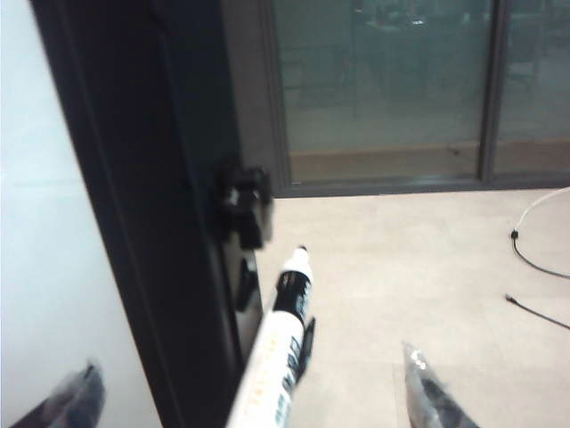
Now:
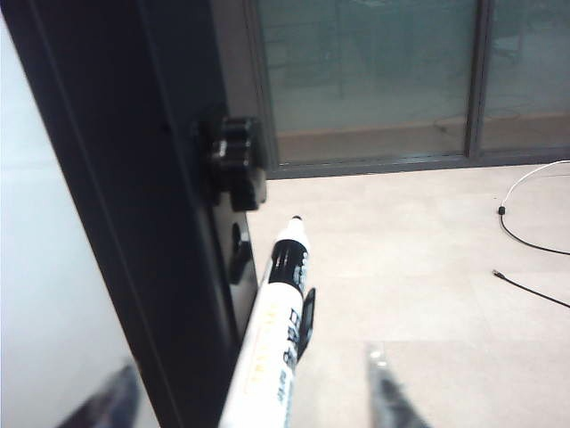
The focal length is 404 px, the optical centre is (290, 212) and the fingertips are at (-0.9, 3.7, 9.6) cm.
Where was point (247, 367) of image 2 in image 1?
[249, 390]
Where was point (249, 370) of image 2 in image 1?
[250, 393]
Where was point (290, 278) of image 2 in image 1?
[293, 307]
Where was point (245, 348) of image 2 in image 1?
[247, 372]
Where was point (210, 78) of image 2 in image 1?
[227, 135]
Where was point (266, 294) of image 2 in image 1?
[269, 322]
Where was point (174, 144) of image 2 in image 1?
[192, 196]
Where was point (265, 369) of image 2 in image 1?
[265, 393]
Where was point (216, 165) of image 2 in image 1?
[229, 212]
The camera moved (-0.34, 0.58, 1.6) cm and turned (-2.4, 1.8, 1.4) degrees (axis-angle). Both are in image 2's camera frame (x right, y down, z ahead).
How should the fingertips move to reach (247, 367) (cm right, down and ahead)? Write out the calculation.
In image 1: (249, 390)
Lens distortion: small
Without the rotation = (249, 390) rotated by (2.4, -1.8, -1.4) degrees = (241, 372)
Shift in x = 241 - 247 = -6 px, too small to triangulate
Estimated depth ≈ 9.7 cm
Right of the camera = (x - centre x) · depth / focal length = (247 - 290) · 9.7 / 404 = -1.0 cm
Down from the camera = (y - centre y) · depth / focal length = (367 - 212) · 9.7 / 404 = 3.7 cm
From the fingertips = (right, down, depth) - fingertips = (-1.0, 3.7, 9.7) - (-0.9, 3.7, 9.6) = (-0.1, 0.0, 0.1) cm
Between the fingers? yes
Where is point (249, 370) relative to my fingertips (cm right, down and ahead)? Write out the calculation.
In image 1: (250, 393)
Lens distortion: small
Without the rotation = (250, 393) rotated by (2.4, -1.8, -1.4) degrees = (242, 375)
Shift in x = 242 - 249 = -7 px, too small to triangulate
Estimated depth ≈ 9.6 cm
Right of the camera = (x - centre x) · depth / focal length = (249 - 290) · 9.6 / 404 = -1.0 cm
Down from the camera = (y - centre y) · depth / focal length = (370 - 212) · 9.6 / 404 = 3.8 cm
From the fingertips = (right, down, depth) - fingertips = (-1.0, 3.8, 9.6) - (-0.9, 3.7, 9.6) = (-0.1, 0.1, 0.0) cm
Between the fingers? yes
